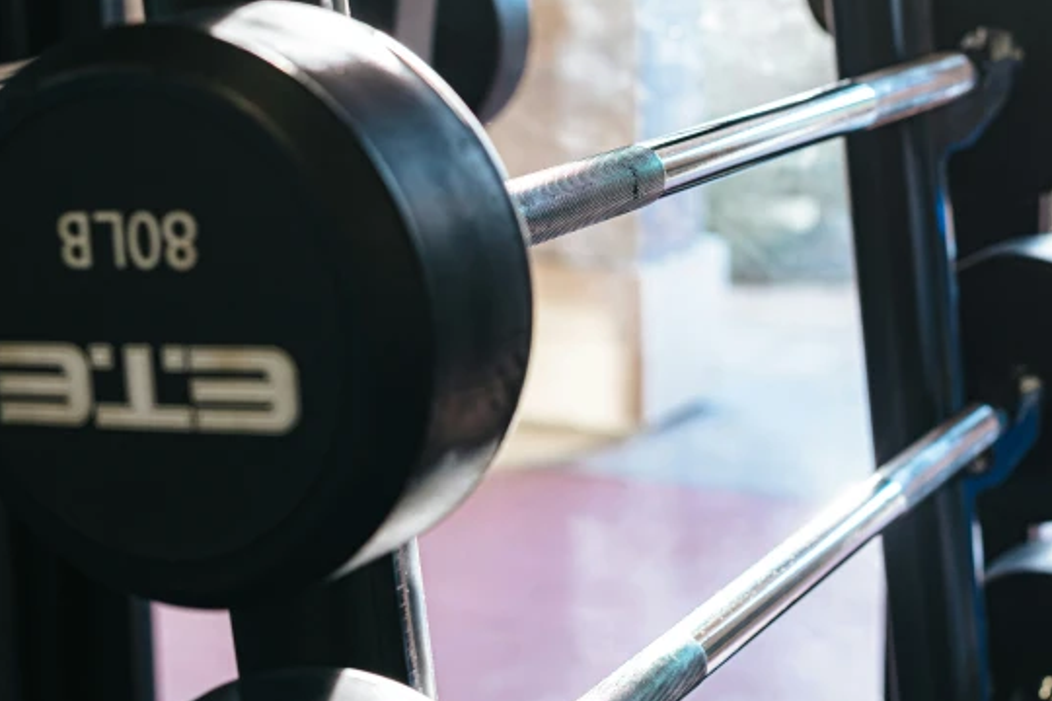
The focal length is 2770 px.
* **range to the stainless steel bar near 731,143:** 55 in
* **range to the spot at pixel 197,548:** 39 in
* **the spot at pixel 162,88 depth:** 37 in
* **the spot at pixel 219,230 range from camera:** 38 in
* **straight-line distance the stainless steel bar near 731,143 to the spot at pixel 197,548:** 19 in
* **range to the spot at pixel 476,392:** 39 in
* **Euclidean the spot at pixel 476,392–the spot at pixel 162,88:** 6 in
